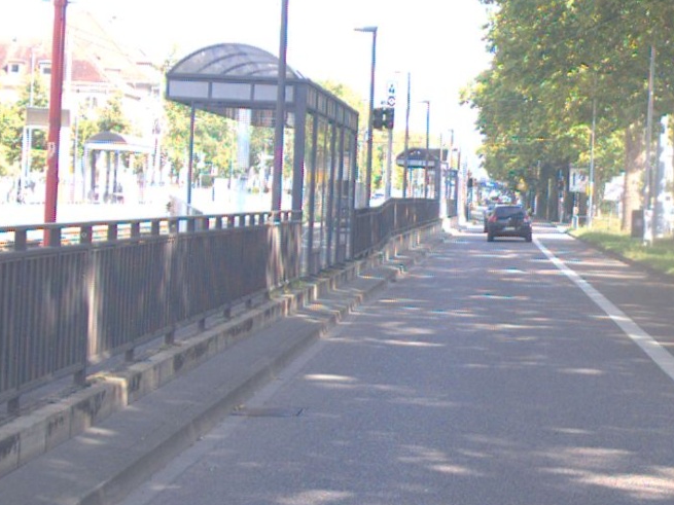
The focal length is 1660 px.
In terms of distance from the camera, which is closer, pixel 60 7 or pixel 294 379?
pixel 60 7

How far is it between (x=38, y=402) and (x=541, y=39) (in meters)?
50.1

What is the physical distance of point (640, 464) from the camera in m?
9.69

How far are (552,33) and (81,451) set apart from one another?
51118 millimetres

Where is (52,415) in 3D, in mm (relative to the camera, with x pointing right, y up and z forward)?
(-1547, -845, 9326)

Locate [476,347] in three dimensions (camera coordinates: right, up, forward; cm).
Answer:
(151, -96, 1783)

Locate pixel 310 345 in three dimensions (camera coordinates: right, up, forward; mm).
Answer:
(-267, -908, 17281)

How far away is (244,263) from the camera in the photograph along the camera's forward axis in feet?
54.9

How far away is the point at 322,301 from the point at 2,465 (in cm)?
1494

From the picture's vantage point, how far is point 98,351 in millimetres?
10598

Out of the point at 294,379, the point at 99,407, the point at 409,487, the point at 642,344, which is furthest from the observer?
the point at 642,344

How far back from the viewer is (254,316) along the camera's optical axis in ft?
55.7

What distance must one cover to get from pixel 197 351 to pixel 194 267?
2.73 feet

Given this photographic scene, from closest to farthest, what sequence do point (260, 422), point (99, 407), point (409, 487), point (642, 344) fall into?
point (409, 487), point (99, 407), point (260, 422), point (642, 344)

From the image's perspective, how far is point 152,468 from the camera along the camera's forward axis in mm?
9227

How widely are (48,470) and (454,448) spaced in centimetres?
290

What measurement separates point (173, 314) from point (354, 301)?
34.9ft

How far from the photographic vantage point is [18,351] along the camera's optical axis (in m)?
8.75

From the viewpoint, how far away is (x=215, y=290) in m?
15.1

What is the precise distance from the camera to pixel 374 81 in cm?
3584

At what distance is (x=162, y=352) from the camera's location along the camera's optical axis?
42.8ft

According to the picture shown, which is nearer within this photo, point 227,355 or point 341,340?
point 227,355

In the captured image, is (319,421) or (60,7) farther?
(319,421)
